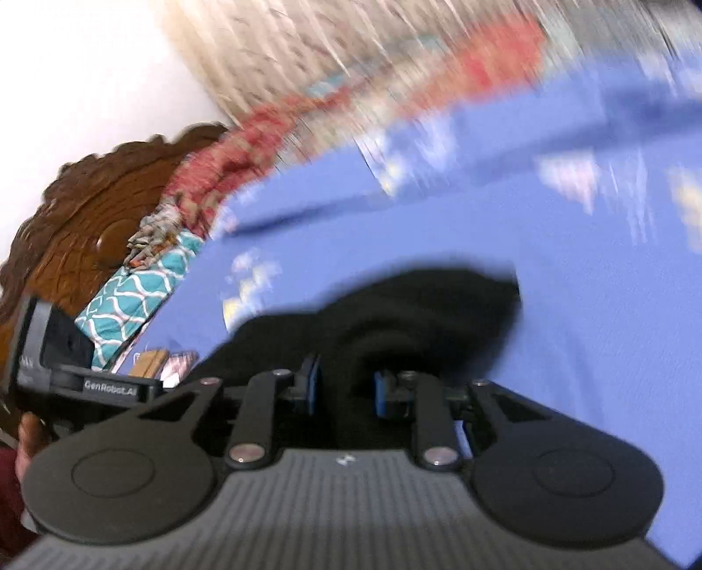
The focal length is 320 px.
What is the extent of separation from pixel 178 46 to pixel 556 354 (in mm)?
1967

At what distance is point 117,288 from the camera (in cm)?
79.1

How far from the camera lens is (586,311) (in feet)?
0.567

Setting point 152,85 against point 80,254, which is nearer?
point 80,254

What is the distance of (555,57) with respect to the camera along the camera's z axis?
0.392 m

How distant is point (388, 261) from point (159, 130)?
57.12 inches

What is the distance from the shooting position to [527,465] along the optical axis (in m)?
0.048

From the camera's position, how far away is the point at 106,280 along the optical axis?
0.968 m

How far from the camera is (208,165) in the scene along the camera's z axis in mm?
1036

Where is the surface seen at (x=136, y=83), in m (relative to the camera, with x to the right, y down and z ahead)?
(-1.006, -0.965, 1.131)

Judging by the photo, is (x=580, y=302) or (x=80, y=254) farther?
(x=80, y=254)

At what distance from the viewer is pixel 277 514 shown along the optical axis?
41 millimetres

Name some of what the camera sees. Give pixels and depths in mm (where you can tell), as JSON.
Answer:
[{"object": "pants", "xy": [417, 316]}, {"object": "teal patterned pillow", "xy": [132, 298], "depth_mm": 764}, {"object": "blue bedsheet", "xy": [571, 307], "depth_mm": 184}, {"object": "carved wooden headboard", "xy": [88, 211], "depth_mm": 940}]

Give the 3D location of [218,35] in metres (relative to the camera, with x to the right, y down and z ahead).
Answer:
(-0.606, -1.201, 1.164)

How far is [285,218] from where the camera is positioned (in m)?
0.672

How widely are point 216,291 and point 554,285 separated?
549 millimetres

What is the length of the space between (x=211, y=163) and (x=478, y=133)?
0.924 metres

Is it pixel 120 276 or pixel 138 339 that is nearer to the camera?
pixel 138 339
